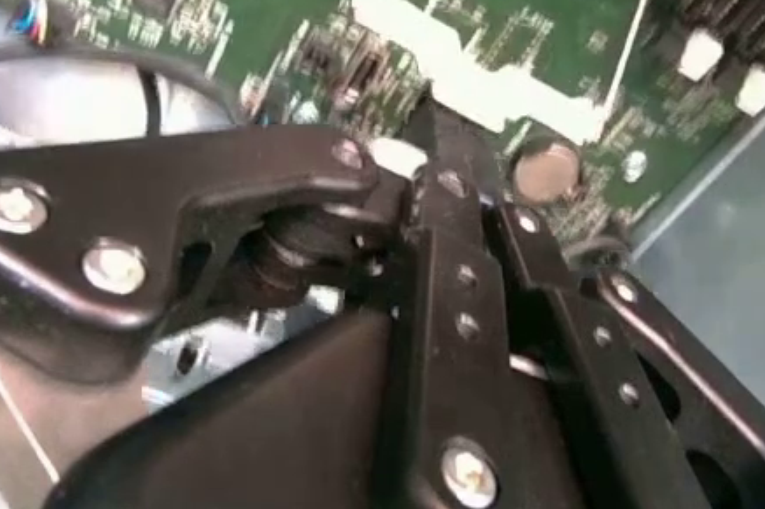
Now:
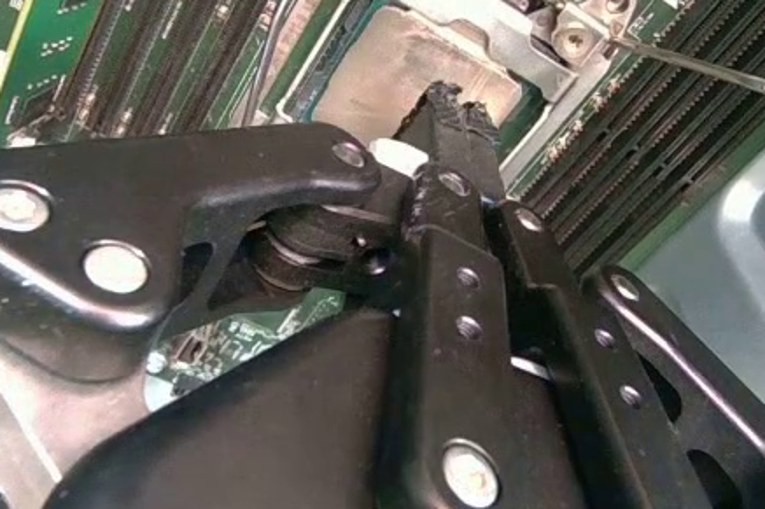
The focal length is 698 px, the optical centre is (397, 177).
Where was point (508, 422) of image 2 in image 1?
on the gripper
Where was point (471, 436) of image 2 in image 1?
on the gripper
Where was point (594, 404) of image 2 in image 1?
on the gripper
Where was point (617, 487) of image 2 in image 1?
on the gripper
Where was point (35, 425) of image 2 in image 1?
on the gripper
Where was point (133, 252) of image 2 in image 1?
on the gripper
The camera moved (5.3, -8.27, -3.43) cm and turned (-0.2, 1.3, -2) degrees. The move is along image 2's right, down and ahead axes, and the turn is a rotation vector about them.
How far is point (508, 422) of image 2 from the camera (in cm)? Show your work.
Match in image 1: it moves with the camera, so can't triangulate
Depth by eye ≈ 7.0 cm
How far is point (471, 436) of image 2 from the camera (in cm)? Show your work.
Match in image 1: it moves with the camera, so can't triangulate
Depth by eye ≈ 6.6 cm
